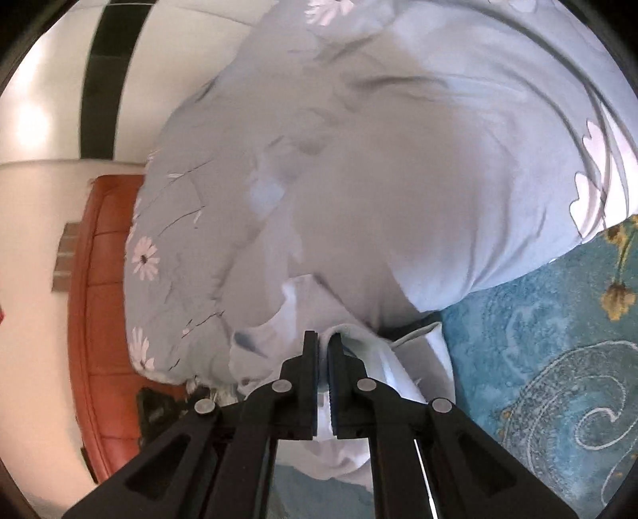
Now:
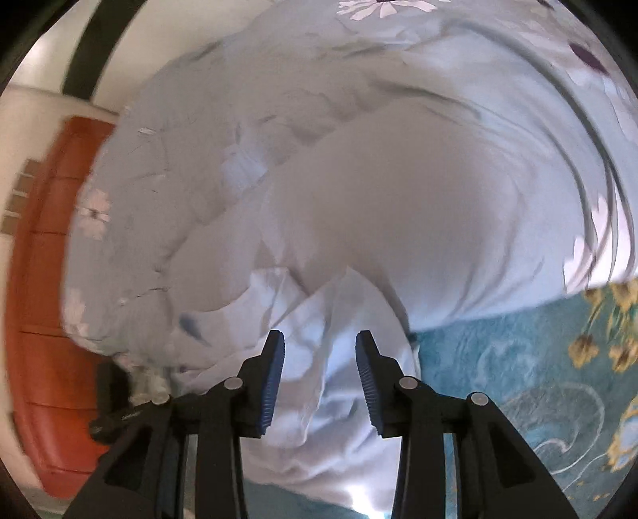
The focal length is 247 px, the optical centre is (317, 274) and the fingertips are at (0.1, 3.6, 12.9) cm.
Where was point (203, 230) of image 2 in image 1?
[244, 255]
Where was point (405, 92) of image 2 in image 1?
[380, 84]
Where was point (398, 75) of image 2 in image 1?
[370, 69]
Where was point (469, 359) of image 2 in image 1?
[497, 329]
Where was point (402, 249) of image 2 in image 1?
[406, 235]
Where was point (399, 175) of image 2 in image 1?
[390, 166]
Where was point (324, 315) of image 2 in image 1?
[348, 311]
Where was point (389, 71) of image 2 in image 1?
[362, 67]
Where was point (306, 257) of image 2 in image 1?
[327, 260]
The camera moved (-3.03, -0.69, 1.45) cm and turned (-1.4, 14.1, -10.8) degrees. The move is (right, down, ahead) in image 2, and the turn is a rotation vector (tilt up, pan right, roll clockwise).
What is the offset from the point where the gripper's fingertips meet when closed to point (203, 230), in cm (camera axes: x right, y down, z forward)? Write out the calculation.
Same point in image 1: (244, 255)
Lens distortion: too large to triangulate
Estimated depth ≈ 31.4 cm
Right of the camera ≈ -15.9 cm
Down from the camera ≈ -6.1 cm
From the fingertips = (right, down, depth) - fingertips = (-15.9, -6.1, 31.4) - (0.1, 3.6, 12.9) = (-16.0, -9.7, 18.5) cm
Would the fingertips close on that exact spot? no
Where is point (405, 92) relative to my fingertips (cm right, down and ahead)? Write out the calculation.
Same point in image 1: (380, 84)
Lens distortion: large, but it has little effect on this depth
Corrected for the turn = (380, 84) rotated by (1.4, -14.1, 10.8) degrees = (352, 93)
Parallax in x = 352 - 405 = -53 px
Pixels from centre = 352 - 317 = 35 px
Depth = (focal length * move right - pixels from centre * move ahead) / parallax = (247 * (-3.03) - 35 * 1.45) / (-53) = (-748.41 - 50.75) / (-53) = -799.16 / (-53) = 15.1 cm
Right of the camera ≈ 7.2 cm
Down from the camera ≈ -14.9 cm
From the fingertips = (right, down, depth) - fingertips = (7.2, -14.9, 15.1) - (0.1, 3.6, 12.9) = (7.1, -18.5, 2.2) cm
Would the fingertips close on that exact spot? no
